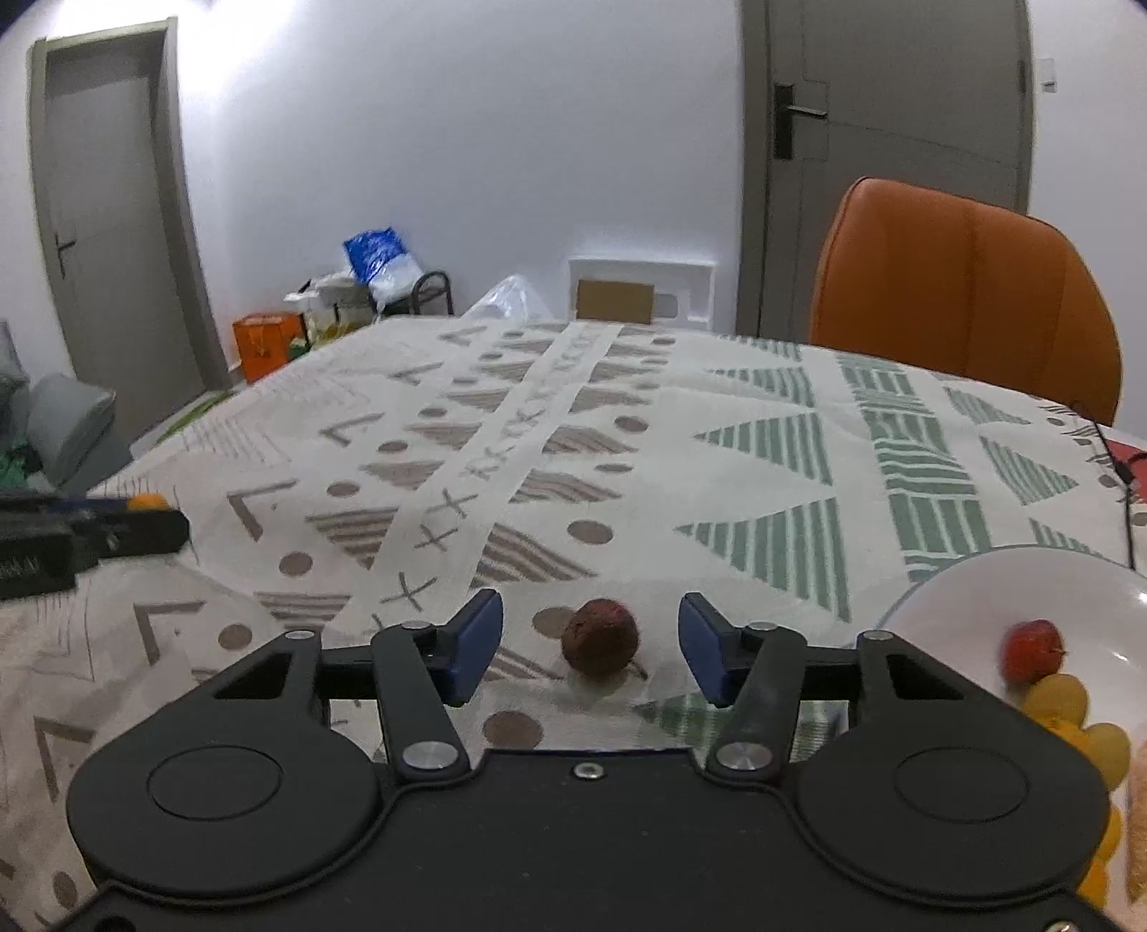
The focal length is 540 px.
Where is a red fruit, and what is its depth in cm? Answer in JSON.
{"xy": [1033, 652], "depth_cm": 12.5}
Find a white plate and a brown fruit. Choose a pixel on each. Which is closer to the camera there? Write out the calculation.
White plate: at (958, 616), depth ~ 13.7 cm
Brown fruit: at (599, 639), depth ~ 15.9 cm
Comparison: 13.7 < 15.9
Closer to the camera: white plate
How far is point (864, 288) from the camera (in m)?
0.51
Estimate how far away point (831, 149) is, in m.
1.17
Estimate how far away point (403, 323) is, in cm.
49.4
